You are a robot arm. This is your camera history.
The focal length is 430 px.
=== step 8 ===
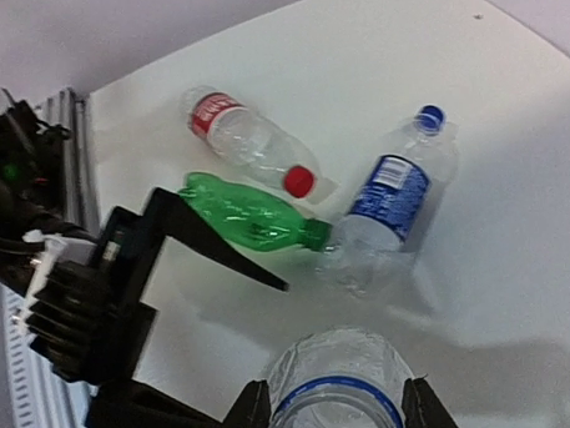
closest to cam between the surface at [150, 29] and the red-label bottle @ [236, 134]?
The red-label bottle @ [236, 134], I think.

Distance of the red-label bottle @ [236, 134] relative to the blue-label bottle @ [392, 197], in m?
Close to 0.194 metres.

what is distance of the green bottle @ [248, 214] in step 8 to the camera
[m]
About 0.416 metres from the camera.

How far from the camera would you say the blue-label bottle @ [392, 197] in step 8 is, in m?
Roughly 0.380 metres from the viewpoint.

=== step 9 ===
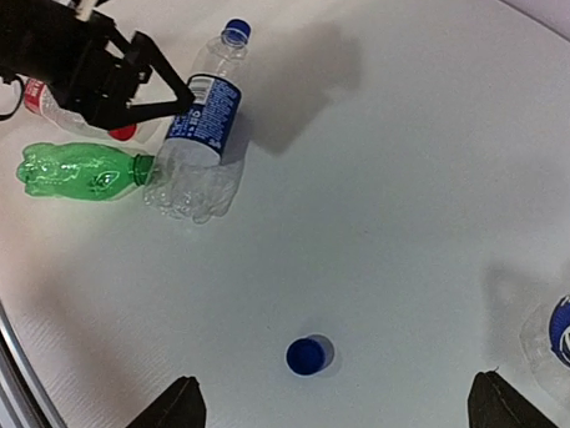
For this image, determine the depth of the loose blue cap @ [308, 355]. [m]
About 0.331 metres.

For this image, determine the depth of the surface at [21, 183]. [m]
Around 0.470 metres.

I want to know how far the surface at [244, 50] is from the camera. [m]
0.465 metres or so.

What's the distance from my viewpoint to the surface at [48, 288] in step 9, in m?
Somewhere near 0.406 metres.

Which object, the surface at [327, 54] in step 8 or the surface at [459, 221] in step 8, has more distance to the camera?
Probably the surface at [327, 54] in step 8.

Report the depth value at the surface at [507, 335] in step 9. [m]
Estimated at 0.310 metres.

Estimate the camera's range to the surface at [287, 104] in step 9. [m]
I'd say 0.439 metres.

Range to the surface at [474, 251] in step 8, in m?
Approximately 0.387 metres.

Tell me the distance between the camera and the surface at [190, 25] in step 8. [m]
The camera is 0.742 metres from the surface at [190, 25] in step 8.

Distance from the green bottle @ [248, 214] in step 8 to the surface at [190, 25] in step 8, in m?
0.503 metres or so.

